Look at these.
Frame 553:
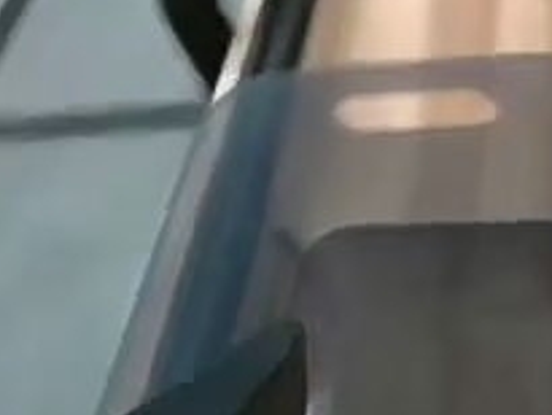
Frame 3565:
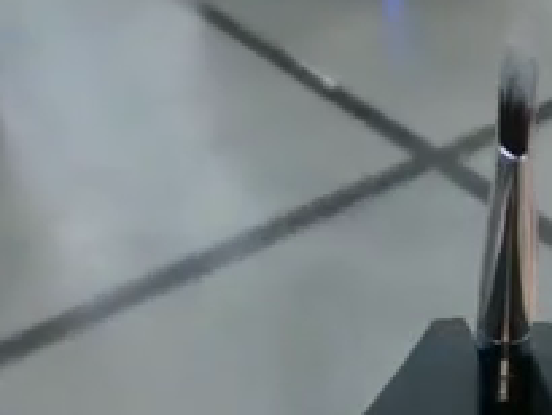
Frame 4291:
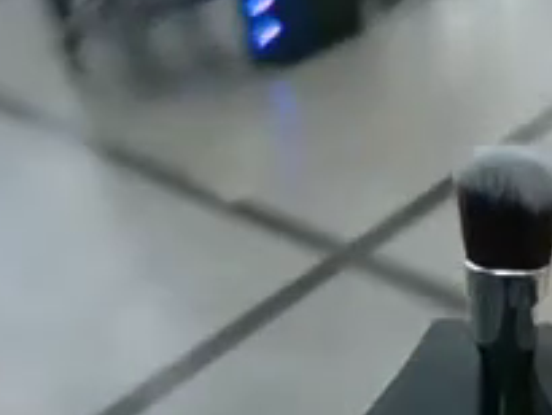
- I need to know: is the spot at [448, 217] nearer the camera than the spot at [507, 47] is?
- Yes
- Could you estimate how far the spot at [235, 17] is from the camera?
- Estimated at 4.059 m.
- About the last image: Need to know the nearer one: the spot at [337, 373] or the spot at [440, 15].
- The spot at [337, 373] is nearer the lens.
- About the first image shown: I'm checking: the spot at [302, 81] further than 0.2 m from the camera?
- Yes
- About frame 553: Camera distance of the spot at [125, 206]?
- Its depth is about 1.697 m.
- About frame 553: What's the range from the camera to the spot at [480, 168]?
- 0.361 m or so.
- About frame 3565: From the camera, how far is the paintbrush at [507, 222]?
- Looks like 0.097 m.
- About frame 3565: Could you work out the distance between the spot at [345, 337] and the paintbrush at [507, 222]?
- My estimate is 1.582 m.
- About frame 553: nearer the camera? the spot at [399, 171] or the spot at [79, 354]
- Going with the spot at [399, 171].
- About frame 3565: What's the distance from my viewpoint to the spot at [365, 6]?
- 2.992 m or so.
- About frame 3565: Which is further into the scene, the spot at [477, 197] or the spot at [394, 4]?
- The more distant is the spot at [394, 4].
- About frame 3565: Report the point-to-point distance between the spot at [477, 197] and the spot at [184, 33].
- approx 1.323 m
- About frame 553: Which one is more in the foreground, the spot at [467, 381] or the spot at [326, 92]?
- It looks like the spot at [467, 381] is nearer.
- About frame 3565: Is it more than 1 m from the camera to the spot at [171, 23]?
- Yes
